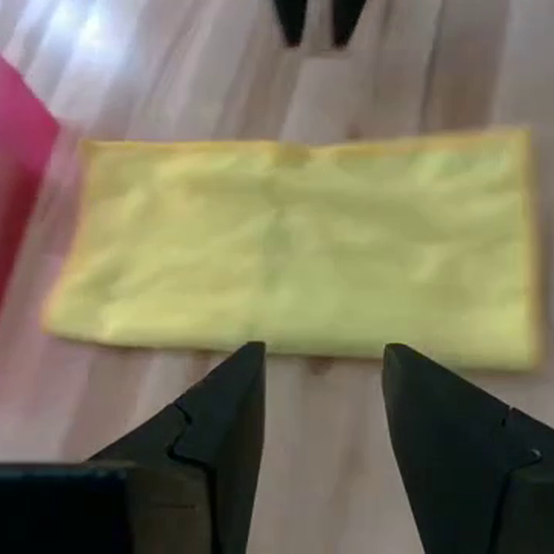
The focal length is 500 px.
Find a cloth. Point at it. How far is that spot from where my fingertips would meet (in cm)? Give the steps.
Where the fingertips would meet: pixel (335, 367), depth ≈ 11.0 cm
Cloth: pixel (331, 251), depth ≈ 30.4 cm
Ahead = object depth − fingertip depth = 30.4 − 11.0 = 19.4 cm
Right of the fingertips ≈ 1.6 cm
Down from the fingertips ≈ -3.7 cm
Distance = √(ahead² + right² + down²) = √(19.4² + 1.6² + (-3.7)²) = 19.8 cm
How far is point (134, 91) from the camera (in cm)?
39.8
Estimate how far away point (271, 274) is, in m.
0.311
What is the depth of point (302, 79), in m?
0.352
